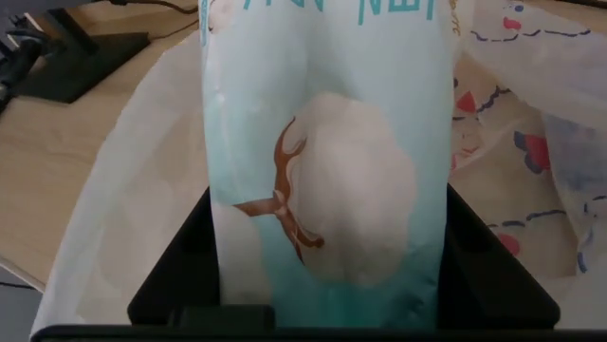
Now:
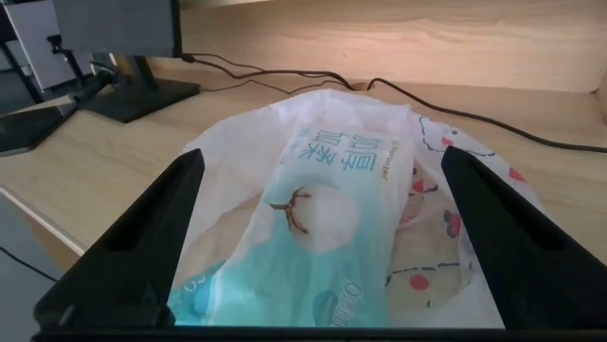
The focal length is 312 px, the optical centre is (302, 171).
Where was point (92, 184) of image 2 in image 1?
[48, 194]
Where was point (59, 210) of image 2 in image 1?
[15, 237]
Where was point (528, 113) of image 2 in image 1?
out of view
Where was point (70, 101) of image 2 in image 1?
[0, 88]
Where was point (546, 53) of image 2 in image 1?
out of view
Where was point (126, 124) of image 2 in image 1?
[72, 105]
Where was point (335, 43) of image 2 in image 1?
out of view
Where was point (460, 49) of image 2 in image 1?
out of view
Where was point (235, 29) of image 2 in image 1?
out of view
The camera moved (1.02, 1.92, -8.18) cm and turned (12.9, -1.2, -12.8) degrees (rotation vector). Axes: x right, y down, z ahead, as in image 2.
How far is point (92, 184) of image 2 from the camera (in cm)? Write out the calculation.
Same point in image 1: (48, 194)
Lens distortion: small
With the camera's turn undone = (48, 194) rotated by (-12.9, 1.2, 12.8) degrees = (47, 208)
Disparity in x = 47 - 92 = -45 px
Pixels from centre = 47 - 302 = -255 px
Depth = (focal length * move right - pixels from centre * move ahead) / disparity = (312 * 1.02 - (-255) * (-8.18)) / (-45) = (318.24 - 2085.9) / (-45) = -1767.66 / (-45) = 39.3 cm
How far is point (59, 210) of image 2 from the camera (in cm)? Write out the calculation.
Same point in image 1: (15, 237)
Lens distortion: small
With the camera's turn undone = (15, 237) rotated by (-12.9, 1.2, 12.8) degrees = (-3, 243)
Disparity in x = -3 - 59 = -62 px
Pixels from centre = -3 - 302 = -305 px
Depth = (focal length * move right - pixels from centre * move ahead) / disparity = (312 * 1.02 - (-305) * (-8.18)) / (-62) = (318.24 - 2494.9) / (-62) = -2176.66 / (-62) = 35.1 cm
